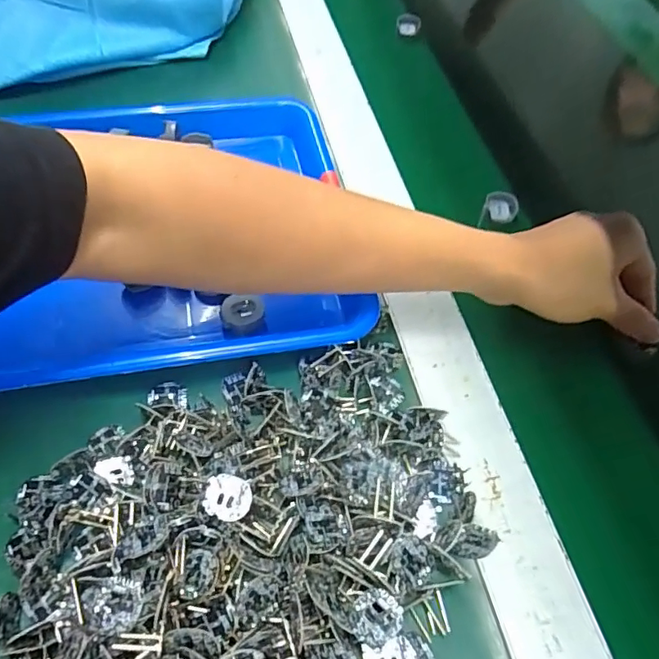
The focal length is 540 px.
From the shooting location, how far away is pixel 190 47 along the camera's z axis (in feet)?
1.78

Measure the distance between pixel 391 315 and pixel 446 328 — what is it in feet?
0.13

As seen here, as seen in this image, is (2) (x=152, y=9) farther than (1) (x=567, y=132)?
No

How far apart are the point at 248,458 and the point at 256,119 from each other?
0.31 meters

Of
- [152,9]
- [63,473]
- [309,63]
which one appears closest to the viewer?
[63,473]

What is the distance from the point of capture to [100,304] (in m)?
0.36

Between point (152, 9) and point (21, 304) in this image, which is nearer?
point (21, 304)

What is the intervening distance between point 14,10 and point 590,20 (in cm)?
111.6

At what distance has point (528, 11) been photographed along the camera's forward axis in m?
1.16

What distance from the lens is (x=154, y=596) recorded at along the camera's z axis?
0.24m

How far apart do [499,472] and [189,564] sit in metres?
0.18

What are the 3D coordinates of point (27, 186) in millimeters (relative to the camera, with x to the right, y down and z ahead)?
(-127, -60, 219)

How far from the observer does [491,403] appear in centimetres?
34.9

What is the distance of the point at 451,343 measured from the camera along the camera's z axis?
36.9 centimetres

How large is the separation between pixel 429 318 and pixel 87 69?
0.40 m

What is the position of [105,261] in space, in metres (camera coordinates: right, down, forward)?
(-0.116, -0.035, 0.271)

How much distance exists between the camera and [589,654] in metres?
0.27

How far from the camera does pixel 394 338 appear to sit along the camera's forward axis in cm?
37.1

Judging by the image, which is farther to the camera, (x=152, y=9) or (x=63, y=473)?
(x=152, y=9)

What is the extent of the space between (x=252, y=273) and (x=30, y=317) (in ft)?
0.54

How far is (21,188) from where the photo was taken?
21.7cm

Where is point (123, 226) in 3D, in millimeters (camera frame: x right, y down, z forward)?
(-102, -51, 261)

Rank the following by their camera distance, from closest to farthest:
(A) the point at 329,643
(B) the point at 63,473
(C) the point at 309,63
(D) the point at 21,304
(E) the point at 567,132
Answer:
1. (A) the point at 329,643
2. (B) the point at 63,473
3. (D) the point at 21,304
4. (C) the point at 309,63
5. (E) the point at 567,132
